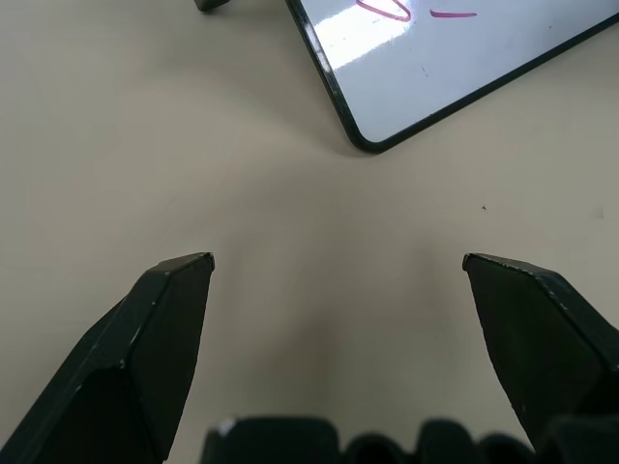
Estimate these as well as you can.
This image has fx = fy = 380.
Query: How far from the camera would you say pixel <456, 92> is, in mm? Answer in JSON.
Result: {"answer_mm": 178}
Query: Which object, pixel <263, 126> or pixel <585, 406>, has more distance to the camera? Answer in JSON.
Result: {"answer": "pixel <263, 126>"}
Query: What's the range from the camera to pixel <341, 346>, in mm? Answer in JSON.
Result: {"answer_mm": 128}
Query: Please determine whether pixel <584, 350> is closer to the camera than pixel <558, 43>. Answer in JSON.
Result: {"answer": true}
